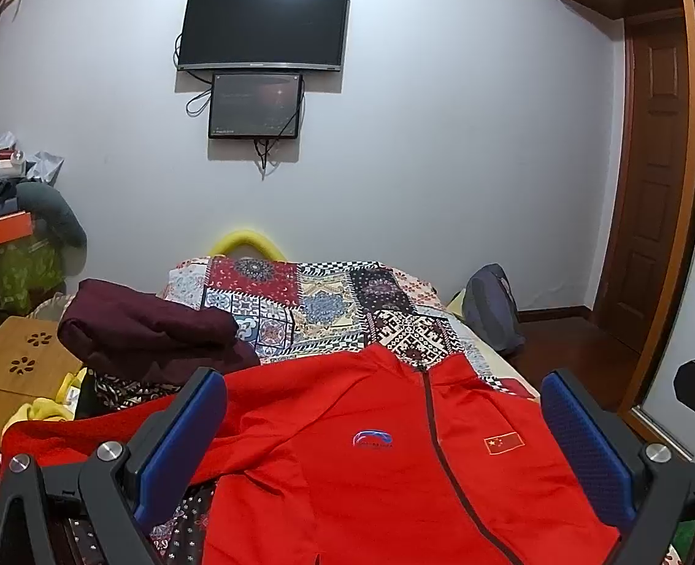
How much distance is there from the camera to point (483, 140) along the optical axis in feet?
5.485

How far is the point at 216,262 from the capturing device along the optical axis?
93.8cm

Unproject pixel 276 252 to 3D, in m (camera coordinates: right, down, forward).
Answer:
(-0.327, -0.136, 1.706)

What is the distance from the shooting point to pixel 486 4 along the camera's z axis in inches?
55.56

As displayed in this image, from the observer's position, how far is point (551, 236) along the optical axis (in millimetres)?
1925

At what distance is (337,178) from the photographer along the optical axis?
1645 millimetres

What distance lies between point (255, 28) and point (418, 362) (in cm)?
144.2

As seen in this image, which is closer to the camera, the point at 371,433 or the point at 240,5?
the point at 371,433

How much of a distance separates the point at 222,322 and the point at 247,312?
33.5 cm

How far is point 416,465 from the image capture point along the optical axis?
456 millimetres

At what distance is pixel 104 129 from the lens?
1.385 metres

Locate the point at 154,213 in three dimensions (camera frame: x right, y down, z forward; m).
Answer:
(-0.904, -0.308, 1.568)

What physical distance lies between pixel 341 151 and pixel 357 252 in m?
0.478

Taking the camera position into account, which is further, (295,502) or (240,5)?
(240,5)

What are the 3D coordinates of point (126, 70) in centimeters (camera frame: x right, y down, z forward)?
(-104.1, -94.2, 130.7)

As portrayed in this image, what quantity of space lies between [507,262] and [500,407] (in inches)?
59.71

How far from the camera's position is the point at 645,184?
5.091 ft

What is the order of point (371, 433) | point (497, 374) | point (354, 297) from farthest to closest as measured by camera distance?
point (354, 297)
point (497, 374)
point (371, 433)

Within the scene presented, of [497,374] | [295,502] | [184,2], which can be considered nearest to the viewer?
[295,502]

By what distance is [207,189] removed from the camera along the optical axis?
1.576 metres

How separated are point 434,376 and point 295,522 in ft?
1.249

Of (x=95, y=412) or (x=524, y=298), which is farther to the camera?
(x=524, y=298)

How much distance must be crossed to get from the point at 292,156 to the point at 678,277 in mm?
1606
